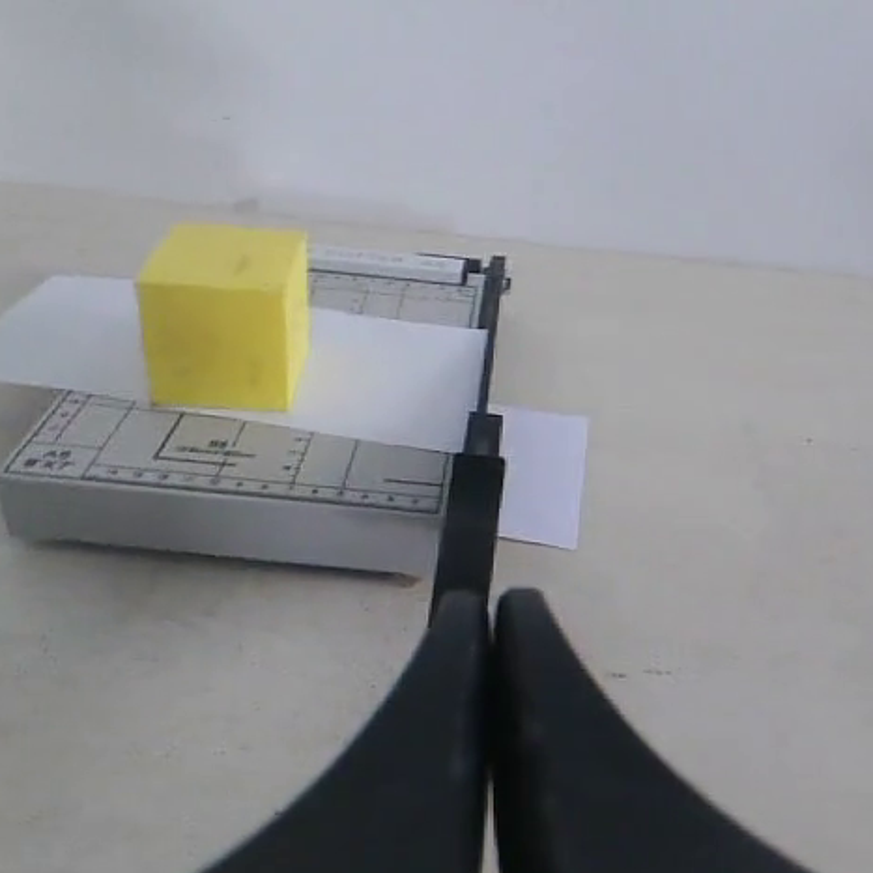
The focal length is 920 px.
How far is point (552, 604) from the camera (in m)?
0.38
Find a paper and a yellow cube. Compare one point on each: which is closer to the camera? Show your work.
Paper: pixel (389, 382), depth ≈ 43.9 cm
Yellow cube: pixel (223, 288), depth ≈ 37.6 cm
Comparison: 37.6 < 43.9
Answer: yellow cube
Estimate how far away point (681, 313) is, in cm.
60.2
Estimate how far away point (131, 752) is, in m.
0.31
